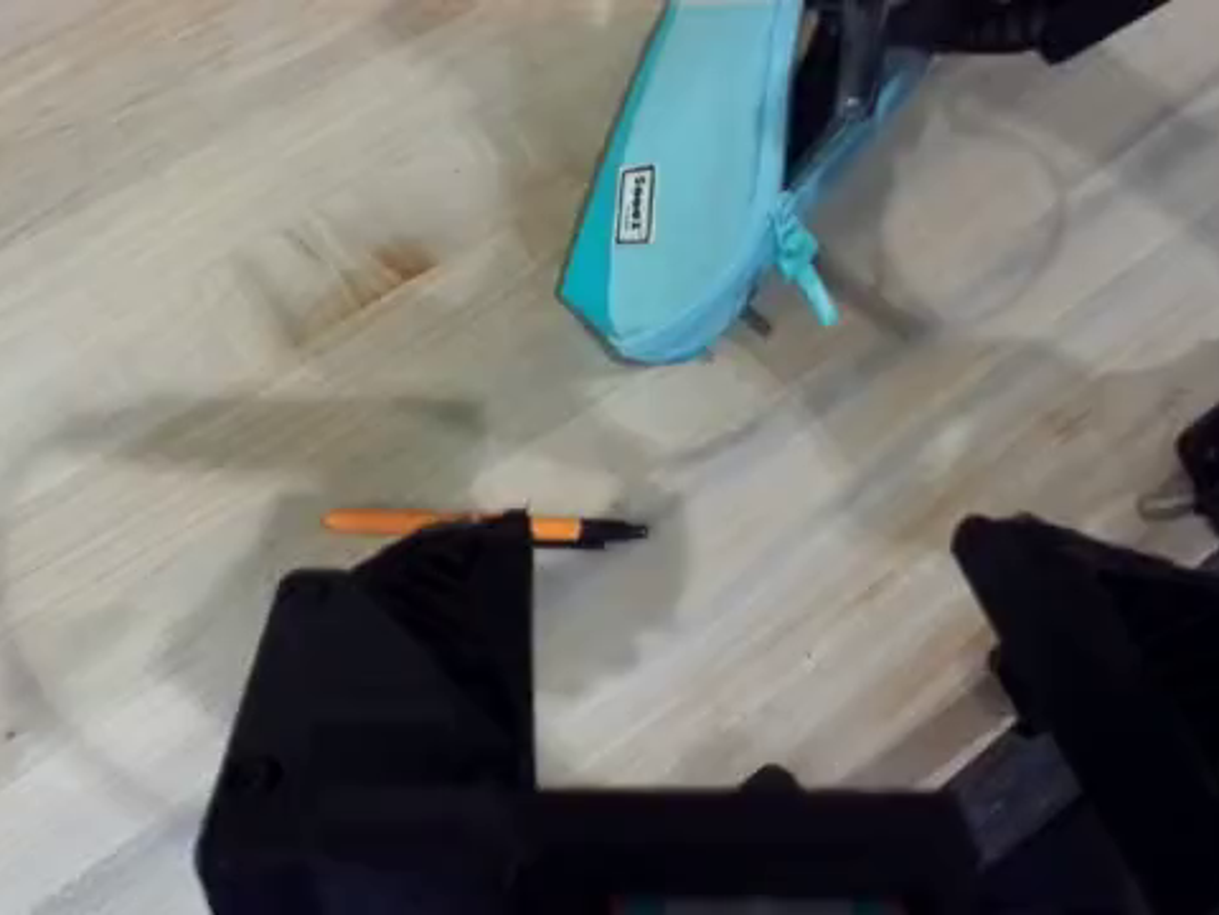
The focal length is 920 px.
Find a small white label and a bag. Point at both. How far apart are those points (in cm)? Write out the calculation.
Small white label: pixel (636, 181), depth ≈ 39.5 cm
Bag: pixel (692, 212), depth ≈ 37.4 cm
Gap across the image ≈ 2.8 cm
Depth gap = 39.5 - 37.4 = 2.1 cm
Straight-line distance = √(gap across the image² + depth gap²) = √(2.8² + 2.1²) = 3.5 cm
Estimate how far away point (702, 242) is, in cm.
37.1
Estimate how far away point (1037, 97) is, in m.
0.50
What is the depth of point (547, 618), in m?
0.43
